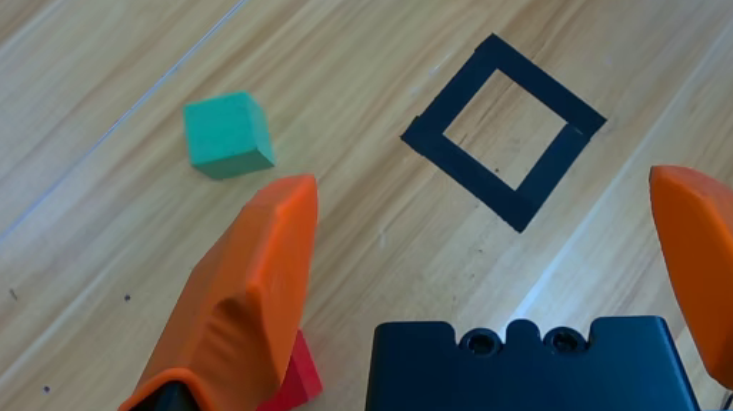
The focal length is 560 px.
the small teal-green cube seen at (x=227, y=134) aperture needed: 5 centimetres.
distance from camera to the small teal-green cube seen at (x=227, y=134): 34 centimetres.
